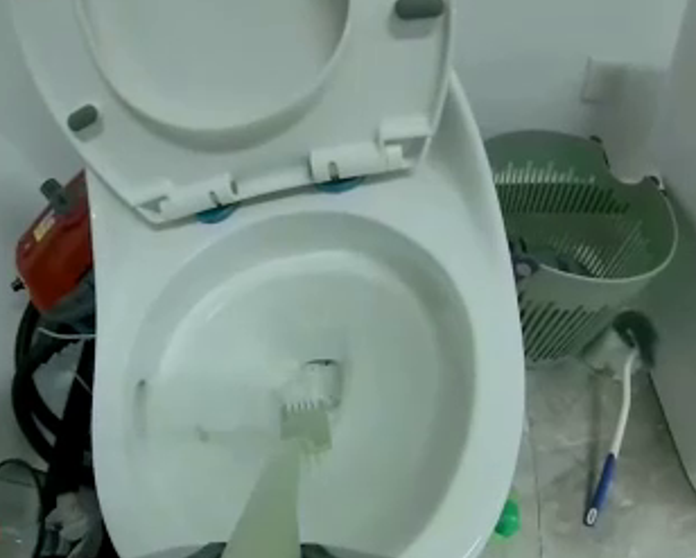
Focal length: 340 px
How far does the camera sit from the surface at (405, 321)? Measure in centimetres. Roughly 37.1 cm from the viewpoint.
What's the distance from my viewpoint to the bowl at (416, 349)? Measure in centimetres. Around 35.1 cm.
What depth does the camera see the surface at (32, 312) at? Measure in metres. I'd estimate 0.582 m.
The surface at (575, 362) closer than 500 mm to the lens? no
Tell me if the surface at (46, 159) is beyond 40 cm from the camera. yes
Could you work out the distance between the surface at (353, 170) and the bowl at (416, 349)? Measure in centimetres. 18.7 cm
